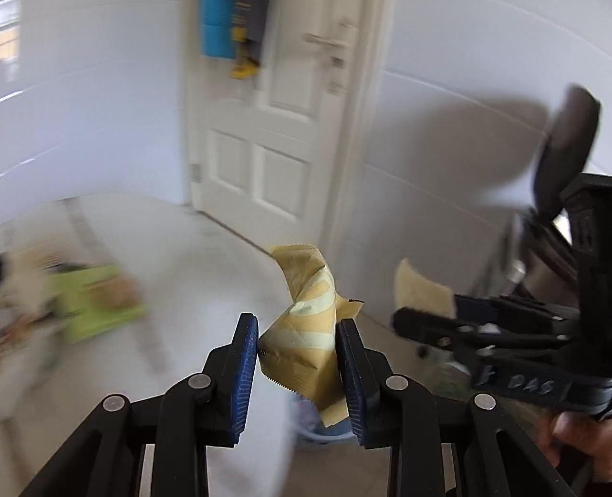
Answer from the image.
Q1. depth from camera for the spot at pixel 364,432
In cm, please.
A1. 6.7 centimetres

Q2. What is the depth value of the spot at pixel 239,14? In cm, please.
A2. 74.0 centimetres

Q3. From the camera, how far is the spot at pixel 252,283? In cm, please.
A3. 31.8 centimetres

Q4. Which is the more distant of the spot at pixel 528,336 and the spot at pixel 220,290?
A4. the spot at pixel 220,290

Q5. 6.4 centimetres — is the spot at pixel 505,380 closer than that to the camera? (Y/N)
A5. N

Q6. What depth does the camera see the spot at pixel 259,244 at? In cm, please.
A6. 145.0 centimetres

Q7. In three-dimensional space, how far apart are the spot at pixel 505,380 and the spot at pixel 239,14? In cm, please.
A7. 108.2 centimetres

Q8. Estimate the real-world distance between the spot at pixel 528,336 and the spot at pixel 364,432. In cm, please.
A8. 10.9 centimetres

